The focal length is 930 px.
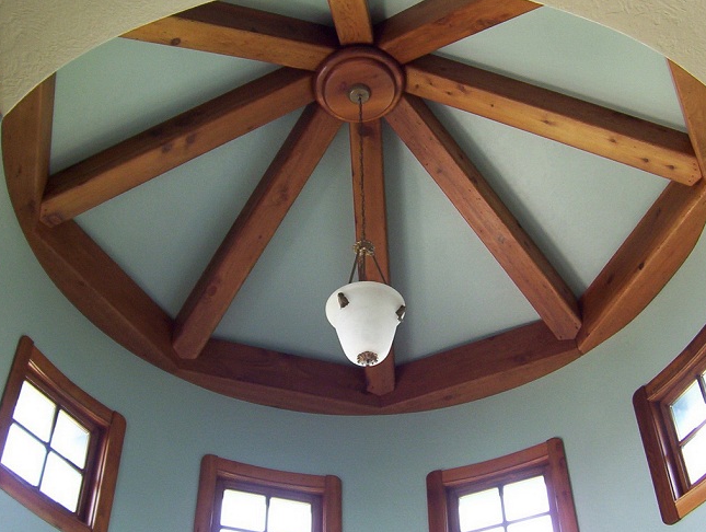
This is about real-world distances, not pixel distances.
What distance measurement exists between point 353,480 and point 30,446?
6.26ft

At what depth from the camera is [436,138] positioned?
15.7 ft

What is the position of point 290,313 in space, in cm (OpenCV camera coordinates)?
(-39, 30, 579)

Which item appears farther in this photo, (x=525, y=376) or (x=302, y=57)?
(x=525, y=376)

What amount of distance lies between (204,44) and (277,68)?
614 mm

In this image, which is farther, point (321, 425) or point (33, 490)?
point (321, 425)

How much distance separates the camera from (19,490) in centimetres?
419

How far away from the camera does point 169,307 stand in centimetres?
558

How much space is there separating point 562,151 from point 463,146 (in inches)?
20.8

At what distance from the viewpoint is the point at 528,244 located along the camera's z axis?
5168 mm

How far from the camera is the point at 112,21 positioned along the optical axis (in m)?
2.32

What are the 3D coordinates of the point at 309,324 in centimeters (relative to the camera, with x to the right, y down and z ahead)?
(-28, 37, 587)

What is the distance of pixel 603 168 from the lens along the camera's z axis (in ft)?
16.5

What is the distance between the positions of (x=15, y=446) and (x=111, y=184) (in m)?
1.37

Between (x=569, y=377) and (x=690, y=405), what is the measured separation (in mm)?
866

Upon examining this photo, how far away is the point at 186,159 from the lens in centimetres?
477

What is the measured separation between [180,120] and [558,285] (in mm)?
2300

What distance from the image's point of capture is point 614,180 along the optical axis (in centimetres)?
507

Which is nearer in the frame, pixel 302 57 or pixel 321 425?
pixel 302 57

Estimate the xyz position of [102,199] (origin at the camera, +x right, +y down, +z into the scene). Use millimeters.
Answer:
(-1300, -343, 4827)

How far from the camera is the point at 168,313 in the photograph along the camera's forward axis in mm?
5593
